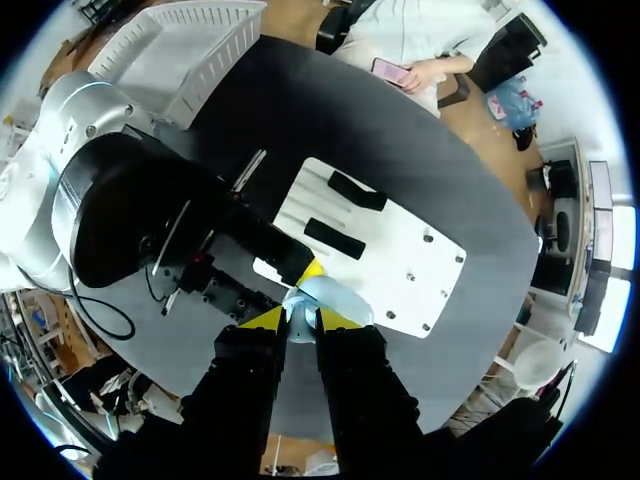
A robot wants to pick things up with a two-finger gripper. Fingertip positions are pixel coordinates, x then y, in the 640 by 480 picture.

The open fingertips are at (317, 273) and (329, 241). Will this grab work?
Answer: No

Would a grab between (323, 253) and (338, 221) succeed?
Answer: Yes

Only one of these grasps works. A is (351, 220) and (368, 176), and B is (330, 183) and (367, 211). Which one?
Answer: A

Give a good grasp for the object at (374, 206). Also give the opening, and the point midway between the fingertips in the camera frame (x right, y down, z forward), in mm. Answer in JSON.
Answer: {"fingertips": [[344, 209], [358, 178]], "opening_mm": 43, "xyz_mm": [53, -48, 251]}

